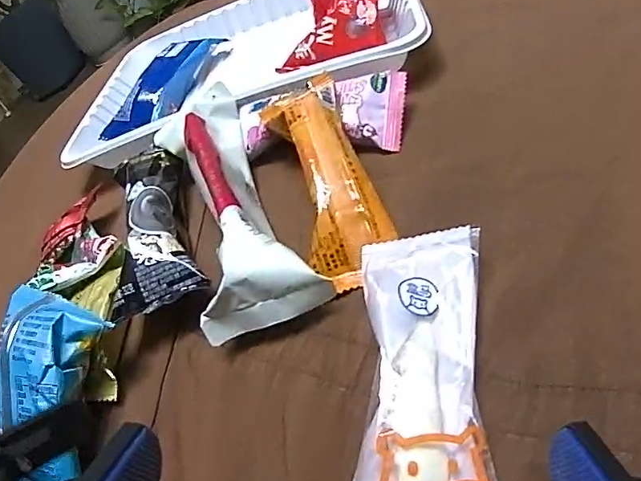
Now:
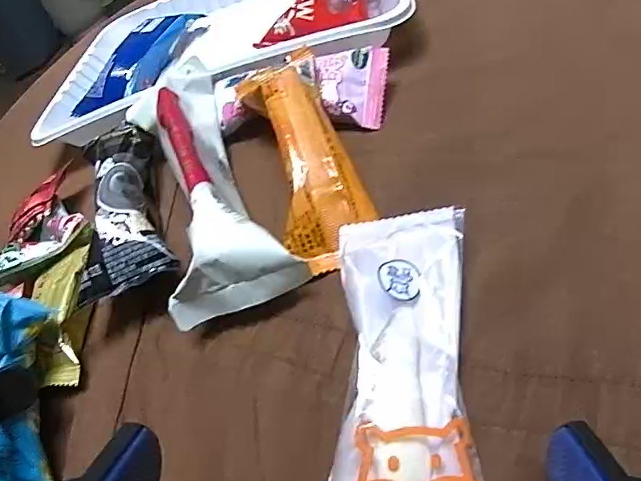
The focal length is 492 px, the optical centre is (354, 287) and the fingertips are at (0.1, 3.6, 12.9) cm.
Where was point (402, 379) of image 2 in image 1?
[421, 390]
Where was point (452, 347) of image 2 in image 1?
[469, 359]
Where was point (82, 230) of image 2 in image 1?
[115, 252]
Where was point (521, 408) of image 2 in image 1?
[533, 416]
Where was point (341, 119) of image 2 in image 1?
[362, 142]
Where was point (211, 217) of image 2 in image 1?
[240, 238]
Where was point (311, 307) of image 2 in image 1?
[336, 323]
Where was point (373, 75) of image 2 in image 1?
[392, 99]
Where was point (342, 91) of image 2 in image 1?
[362, 114]
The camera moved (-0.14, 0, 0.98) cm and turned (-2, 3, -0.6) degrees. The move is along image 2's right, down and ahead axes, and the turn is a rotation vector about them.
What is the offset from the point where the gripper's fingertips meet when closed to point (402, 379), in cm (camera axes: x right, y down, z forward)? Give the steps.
Match in image 1: (421, 390)
Lens distortion: small
With the camera's turn undone = (421, 390) rotated by (2, -3, 0.6) degrees = (394, 372)
Parallax in x = 394 − 402 = -8 px, too small to triangulate
Estimated depth ≈ 13.6 cm
Right of the camera = (x − centre x) × depth ÷ focal length = (402 − 354) × 13.6 ÷ 492 = 1.3 cm
Down from the camera = (y − centre y) × depth ÷ focal length = (379 − 287) × 13.6 ÷ 492 = 2.5 cm
From the fingertips = (right, down, depth) − fingertips = (1.3, 2.5, 13.6) − (0.1, 3.6, 12.9) = (1.2, -1.1, 0.7) cm
Would closing now pinch that exact spot? maybe
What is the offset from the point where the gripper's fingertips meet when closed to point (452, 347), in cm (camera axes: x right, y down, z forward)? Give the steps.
Match in image 1: (469, 359)
Lens distortion: small
With the camera's turn undone = (469, 359) rotated by (2, -3, 0.6) degrees = (441, 342)
Parallax in x = 441 − 452 = -11 px
Pixels from centre = 441 − 354 = 87 px
Depth = (focal length × move right − pixels from centre × move ahead) ÷ parallax = (492 × (-0.14) − 87 × 0.98) ÷ (-11) = (-68.88 − 85.26) ÷ (-11) = -154.14 ÷ (-11) = 14.0 cm
Right of the camera = (x − centre x) × depth ÷ focal length = (452 − 354) × 14.0 ÷ 492 = 2.8 cm
Down from the camera = (y − centre y) × depth ÷ focal length = (347 − 287) × 14.0 ÷ 492 = 1.7 cm
From the fingertips = (right, down, depth) − fingertips = (2.8, 1.7, 14.0) − (0.1, 3.6, 12.9) = (2.7, -1.9, 1.1) cm
Would closing now pinch that exact spot? no
